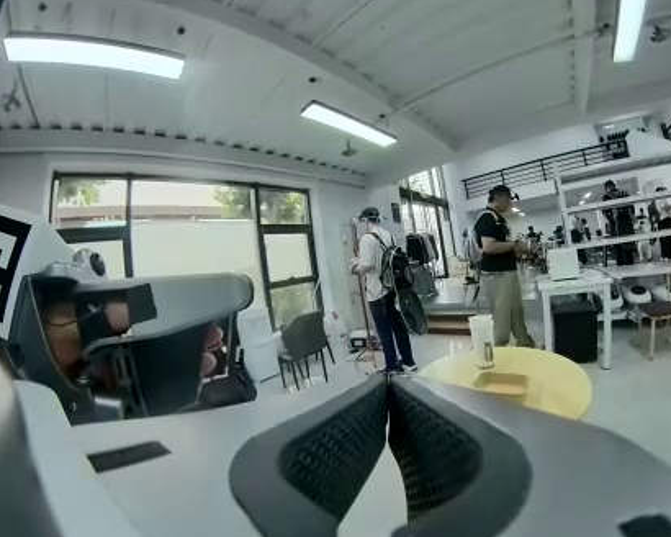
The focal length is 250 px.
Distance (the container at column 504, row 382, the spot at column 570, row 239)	2.4 m.
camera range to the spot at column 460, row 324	3.1 m.
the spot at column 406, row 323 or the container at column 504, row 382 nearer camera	The container at column 504, row 382.
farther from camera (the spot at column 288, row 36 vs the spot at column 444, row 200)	The spot at column 444, row 200.
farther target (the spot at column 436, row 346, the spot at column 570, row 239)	The spot at column 436, row 346.
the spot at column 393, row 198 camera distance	5.0 m.
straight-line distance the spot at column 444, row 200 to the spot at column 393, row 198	2.0 m.
